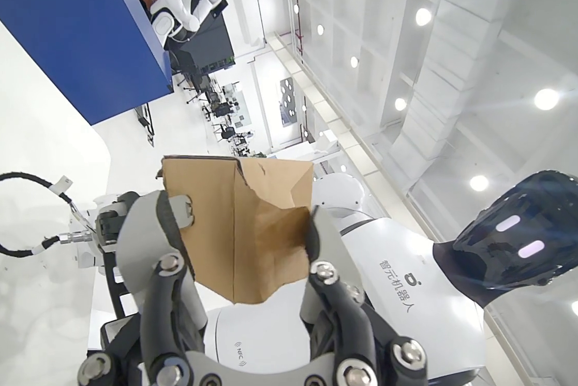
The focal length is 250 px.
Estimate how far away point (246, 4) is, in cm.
596.0
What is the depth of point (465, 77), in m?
3.158
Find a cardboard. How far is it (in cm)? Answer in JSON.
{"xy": [244, 242], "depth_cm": 13.1}
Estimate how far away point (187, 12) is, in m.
1.769
